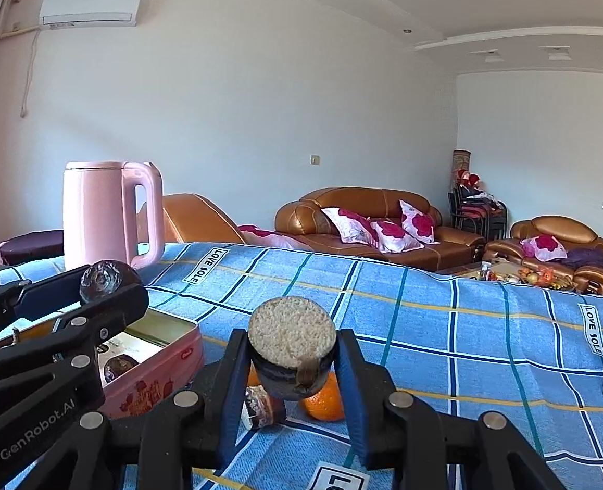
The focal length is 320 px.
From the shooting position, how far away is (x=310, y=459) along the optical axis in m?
0.187

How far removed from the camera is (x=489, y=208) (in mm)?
3341

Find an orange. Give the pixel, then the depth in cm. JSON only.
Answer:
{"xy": [325, 399], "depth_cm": 22.4}

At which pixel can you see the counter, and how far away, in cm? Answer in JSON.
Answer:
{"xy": [468, 365], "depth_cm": 29.9}

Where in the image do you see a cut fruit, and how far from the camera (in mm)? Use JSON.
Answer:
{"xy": [292, 347], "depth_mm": 107}

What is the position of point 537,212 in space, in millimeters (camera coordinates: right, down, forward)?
(2969, -428, 3202)

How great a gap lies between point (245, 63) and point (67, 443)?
9.321 feet

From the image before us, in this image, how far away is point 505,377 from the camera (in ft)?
0.884

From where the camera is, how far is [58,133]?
1689 mm

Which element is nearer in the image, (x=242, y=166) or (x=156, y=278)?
(x=156, y=278)

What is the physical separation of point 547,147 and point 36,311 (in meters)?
4.529

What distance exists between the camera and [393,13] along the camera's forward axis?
2.719 metres

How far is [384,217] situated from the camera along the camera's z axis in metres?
3.006

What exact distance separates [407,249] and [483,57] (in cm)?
295.0

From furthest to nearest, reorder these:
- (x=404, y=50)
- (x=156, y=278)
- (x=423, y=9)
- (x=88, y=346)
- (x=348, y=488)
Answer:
(x=404, y=50) > (x=423, y=9) > (x=156, y=278) > (x=348, y=488) > (x=88, y=346)

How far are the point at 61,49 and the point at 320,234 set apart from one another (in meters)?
2.542

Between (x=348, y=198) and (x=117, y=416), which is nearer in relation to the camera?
(x=117, y=416)

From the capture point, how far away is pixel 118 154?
1991 millimetres

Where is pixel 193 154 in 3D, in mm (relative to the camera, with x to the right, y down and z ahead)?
(-826, -706, 2309)

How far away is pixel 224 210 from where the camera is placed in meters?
2.531
